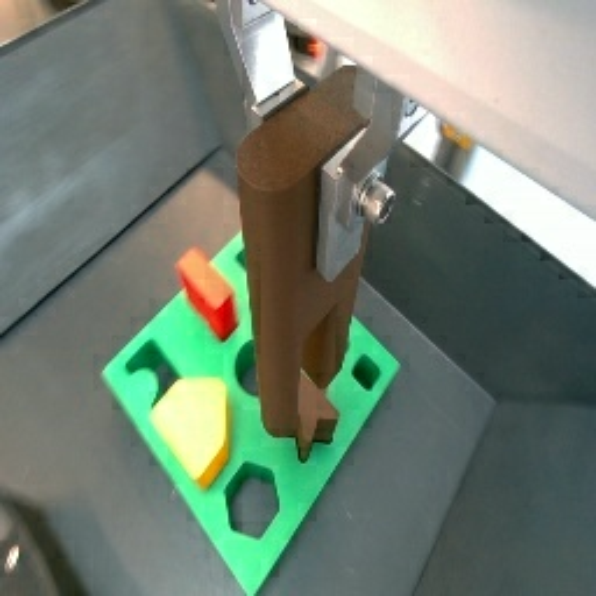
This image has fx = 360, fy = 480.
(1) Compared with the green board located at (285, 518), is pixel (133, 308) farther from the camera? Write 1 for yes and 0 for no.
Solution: 1
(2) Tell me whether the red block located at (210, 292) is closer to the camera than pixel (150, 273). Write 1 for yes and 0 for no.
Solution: 1
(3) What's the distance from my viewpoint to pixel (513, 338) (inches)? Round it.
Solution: 16 inches
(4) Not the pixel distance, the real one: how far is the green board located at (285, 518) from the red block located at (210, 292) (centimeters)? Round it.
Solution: 18 centimeters
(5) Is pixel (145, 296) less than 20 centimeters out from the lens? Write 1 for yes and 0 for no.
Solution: 0
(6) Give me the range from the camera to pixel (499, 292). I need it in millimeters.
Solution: 390 millimeters
